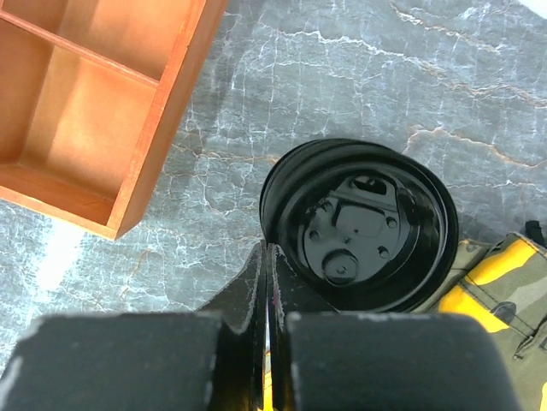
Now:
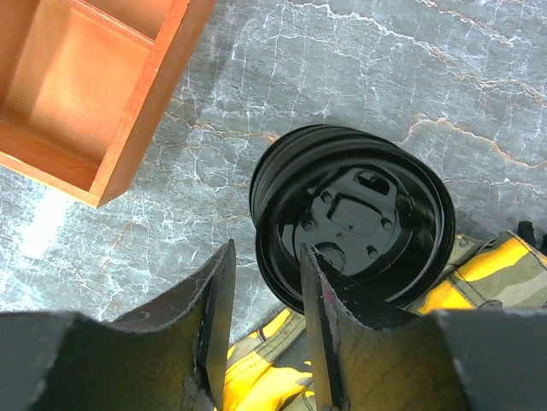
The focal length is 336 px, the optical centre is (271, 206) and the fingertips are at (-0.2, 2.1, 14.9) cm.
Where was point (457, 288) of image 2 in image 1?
[469, 292]
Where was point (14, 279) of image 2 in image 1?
[39, 313]
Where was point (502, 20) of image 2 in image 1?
[487, 31]
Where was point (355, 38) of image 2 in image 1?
[347, 59]
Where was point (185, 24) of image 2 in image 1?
[187, 63]
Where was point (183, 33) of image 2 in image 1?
[185, 72]
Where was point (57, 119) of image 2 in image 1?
[72, 159]
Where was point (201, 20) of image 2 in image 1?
[200, 56]
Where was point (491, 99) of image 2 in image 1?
[485, 105]
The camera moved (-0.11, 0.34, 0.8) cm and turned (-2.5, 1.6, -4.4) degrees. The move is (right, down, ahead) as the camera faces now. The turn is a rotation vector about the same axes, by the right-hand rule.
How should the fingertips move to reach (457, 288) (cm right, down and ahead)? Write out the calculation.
Match in image 1: (469, 292)
Lens distortion: small
Corrected for the turn = (469, 292) rotated by (2.5, -1.6, 4.4) degrees = (448, 289)
Shift in x = 448 - 457 = -9 px, too small to triangulate
Depth ≈ 20.7 cm
Right of the camera = (x - centre x) * depth / focal length = (457 - 271) * 20.7 / 336 = 11.5 cm
Down from the camera = (y - centre y) * depth / focal length = (288 - 206) * 20.7 / 336 = 5.1 cm
Offset = (right, down, depth) - fingertips = (11.5, 5.1, 20.7) - (-0.2, 2.1, 14.9) = (11.7, 3.0, 5.8) cm
Would closing now pinch that exact spot? no
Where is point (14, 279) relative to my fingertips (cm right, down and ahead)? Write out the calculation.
Match in image 1: (39, 313)
Lens distortion: small
Corrected for the turn = (39, 313) rotated by (2.5, -1.6, 4.4) degrees = (21, 281)
Shift in x = 21 - 14 = 7 px, too small to triangulate
Depth ≈ 23.3 cm
Right of the camera ≈ -18.1 cm
Down from the camera ≈ 5.2 cm
Offset = (right, down, depth) - fingertips = (-18.1, 5.2, 23.3) - (-0.2, 2.1, 14.9) = (-17.9, 3.1, 8.4) cm
Would closing now pinch that exact spot? no
